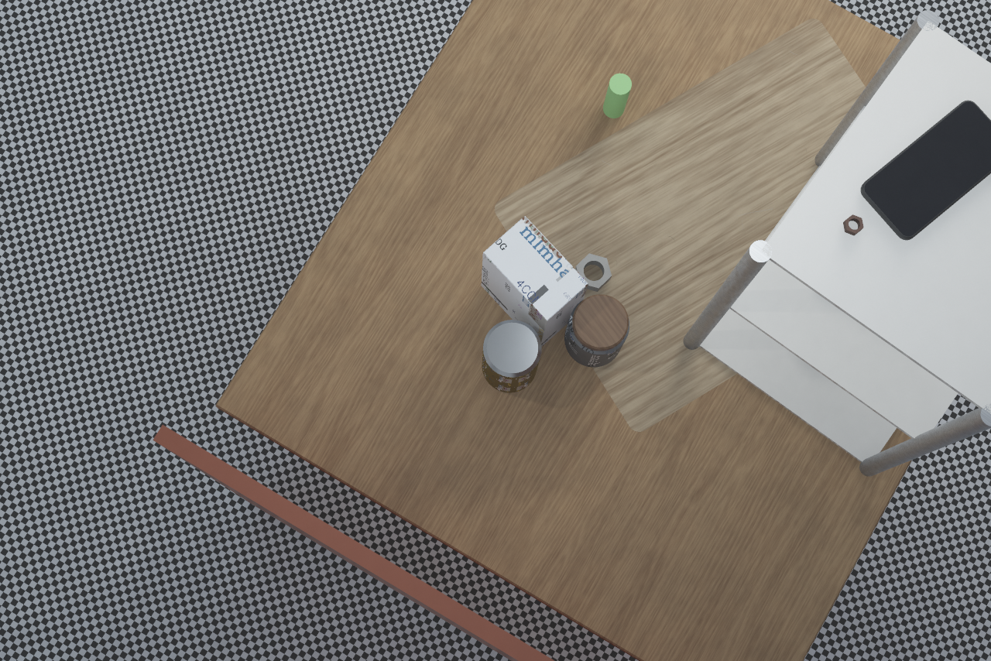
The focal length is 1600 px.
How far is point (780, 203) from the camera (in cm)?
195.9
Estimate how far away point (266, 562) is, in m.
2.538
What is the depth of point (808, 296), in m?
1.702
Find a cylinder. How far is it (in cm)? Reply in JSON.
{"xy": [617, 95], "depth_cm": 189.4}
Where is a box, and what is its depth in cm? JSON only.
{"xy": [532, 279], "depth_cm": 176.0}
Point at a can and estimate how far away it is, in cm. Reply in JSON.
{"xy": [511, 355], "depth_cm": 179.2}
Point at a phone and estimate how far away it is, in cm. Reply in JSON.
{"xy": [932, 171], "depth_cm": 148.9}
